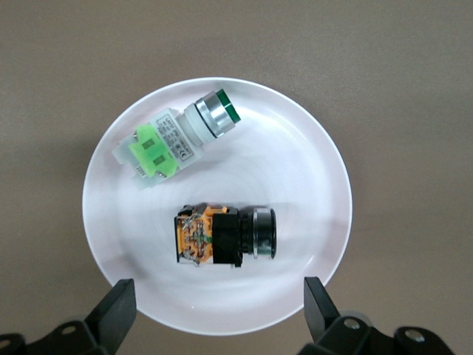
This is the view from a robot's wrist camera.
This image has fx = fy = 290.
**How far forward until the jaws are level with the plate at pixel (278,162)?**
4.9 centimeters

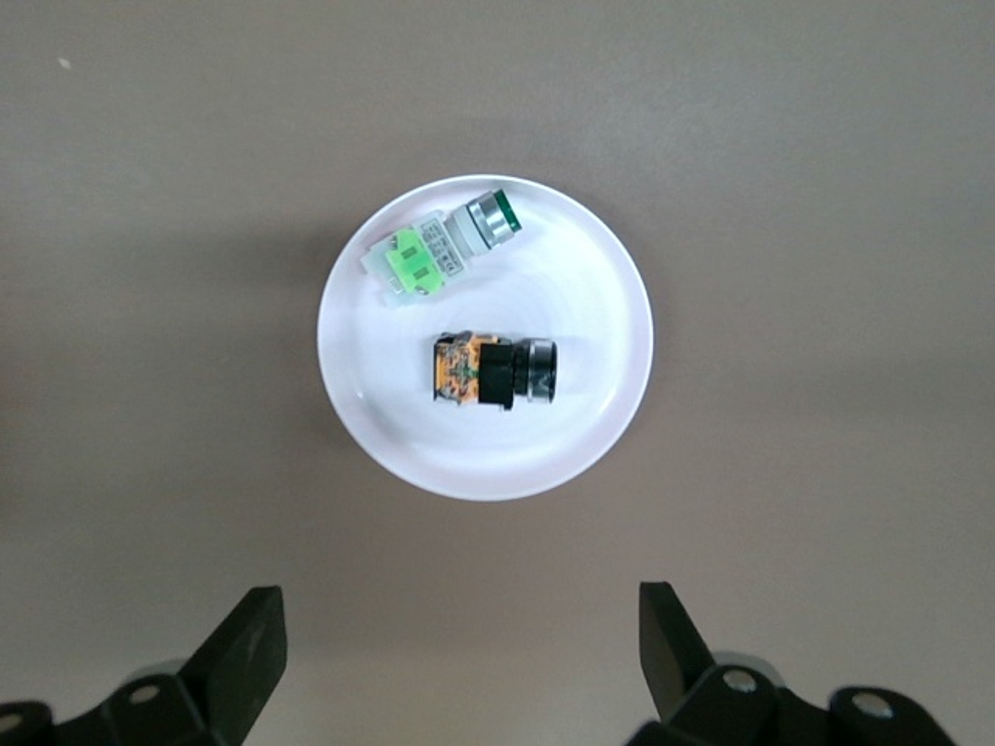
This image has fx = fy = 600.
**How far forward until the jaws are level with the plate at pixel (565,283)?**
18.5 centimeters

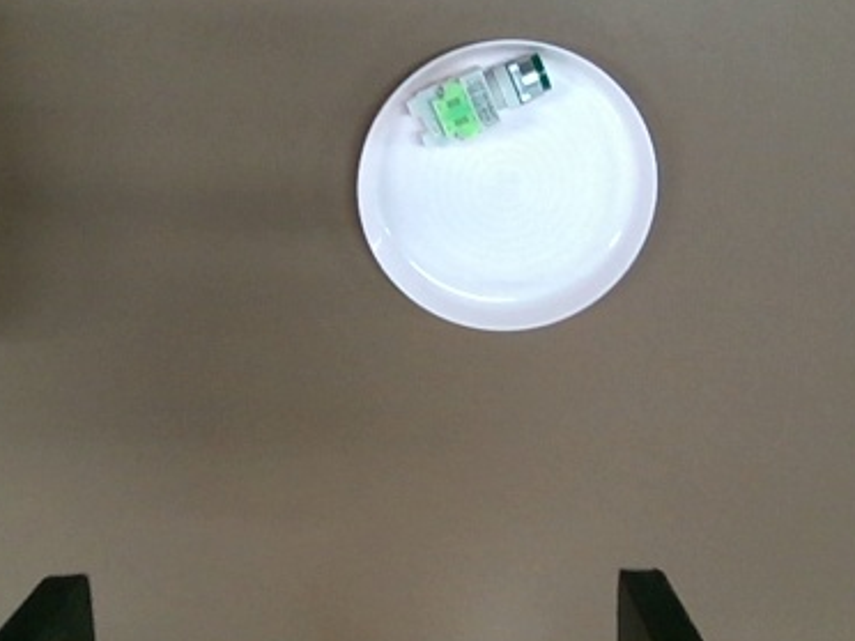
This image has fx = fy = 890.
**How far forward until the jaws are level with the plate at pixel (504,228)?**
41.6 centimeters

